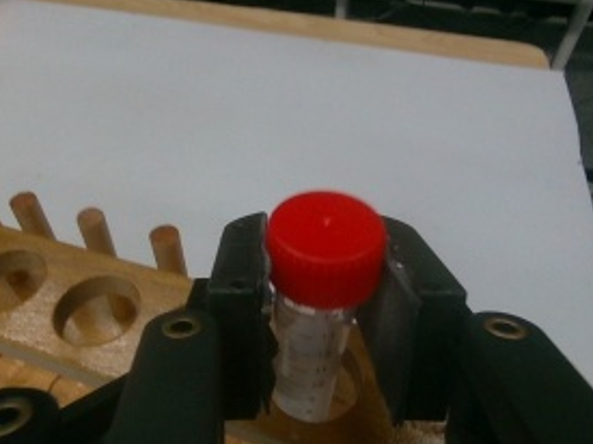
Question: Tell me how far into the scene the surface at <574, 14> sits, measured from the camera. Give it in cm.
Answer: 147.0cm

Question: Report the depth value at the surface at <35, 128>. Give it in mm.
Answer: 325mm

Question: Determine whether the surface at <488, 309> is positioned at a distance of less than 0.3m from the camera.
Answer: yes

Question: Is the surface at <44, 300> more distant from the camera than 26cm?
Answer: no

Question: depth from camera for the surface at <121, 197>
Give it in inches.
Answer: 10.9in

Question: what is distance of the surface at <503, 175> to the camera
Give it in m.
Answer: 0.302m

